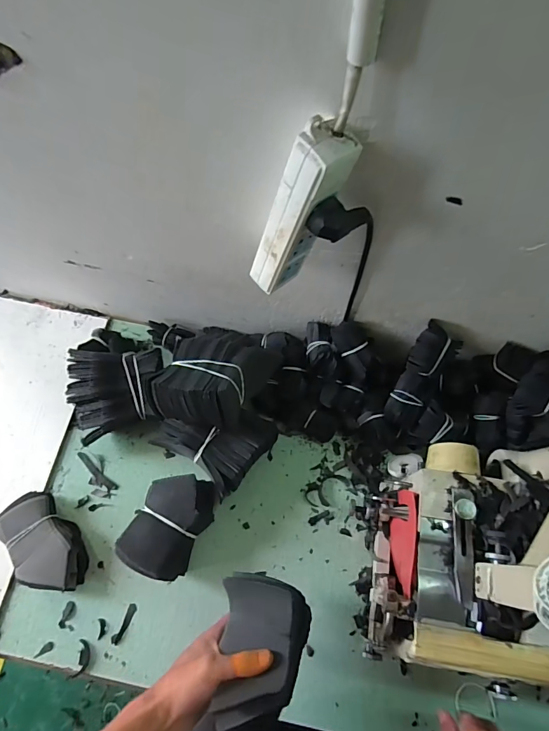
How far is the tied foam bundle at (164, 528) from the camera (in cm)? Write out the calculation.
Edges: (194, 474), (141, 574)
Physical size ~ 16.1 cm
Size in the image = sqrt((194 - 141)**2 + (574 - 474)**2) = 113 px
Focal length ~ 390 px
Distance from the camera = focal length * physical size / size in the image = 390 * 16.1 / 113 = 55.6 cm
